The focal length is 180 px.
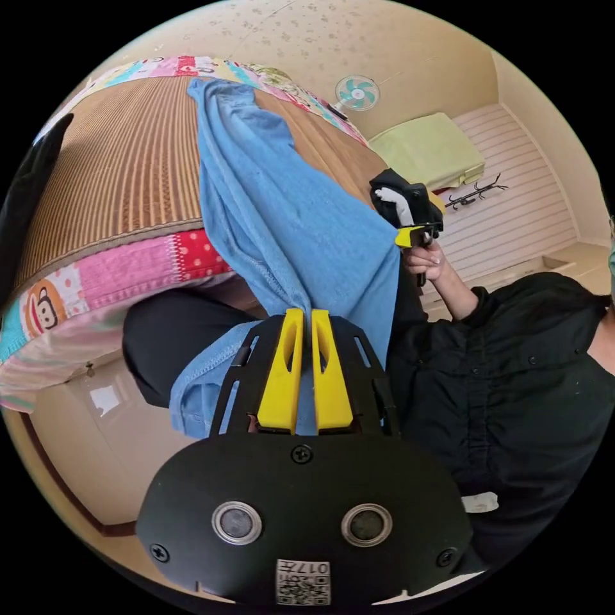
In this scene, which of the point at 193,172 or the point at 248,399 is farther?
the point at 193,172

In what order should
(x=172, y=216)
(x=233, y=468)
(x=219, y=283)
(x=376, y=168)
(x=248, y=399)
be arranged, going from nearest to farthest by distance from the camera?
(x=233, y=468), (x=248, y=399), (x=172, y=216), (x=219, y=283), (x=376, y=168)

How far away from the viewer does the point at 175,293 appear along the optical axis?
0.186 m

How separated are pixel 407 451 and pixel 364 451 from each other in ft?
0.050

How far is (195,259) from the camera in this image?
18.0 centimetres

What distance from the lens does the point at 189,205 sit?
167 millimetres

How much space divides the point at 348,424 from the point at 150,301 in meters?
0.236

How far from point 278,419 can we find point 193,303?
193 millimetres

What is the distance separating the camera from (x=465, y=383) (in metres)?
0.220

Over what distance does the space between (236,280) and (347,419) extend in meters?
0.257

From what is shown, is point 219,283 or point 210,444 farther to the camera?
point 219,283

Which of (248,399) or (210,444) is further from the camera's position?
(248,399)

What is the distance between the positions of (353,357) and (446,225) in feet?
9.963

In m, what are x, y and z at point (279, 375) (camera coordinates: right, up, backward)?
(-0.014, -0.027, -0.078)

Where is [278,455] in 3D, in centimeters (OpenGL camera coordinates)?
(-1.0, -4.3, -4.5)

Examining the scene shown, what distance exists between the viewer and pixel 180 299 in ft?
0.609

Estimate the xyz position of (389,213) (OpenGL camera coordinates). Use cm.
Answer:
(30.0, 38.1, -58.5)

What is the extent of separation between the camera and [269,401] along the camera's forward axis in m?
0.067

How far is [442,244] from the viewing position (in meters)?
2.165

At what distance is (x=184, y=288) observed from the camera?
199 millimetres

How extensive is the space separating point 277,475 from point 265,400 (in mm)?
31

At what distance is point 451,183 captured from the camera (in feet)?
5.118

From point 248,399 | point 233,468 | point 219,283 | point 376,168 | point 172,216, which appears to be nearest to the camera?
point 233,468
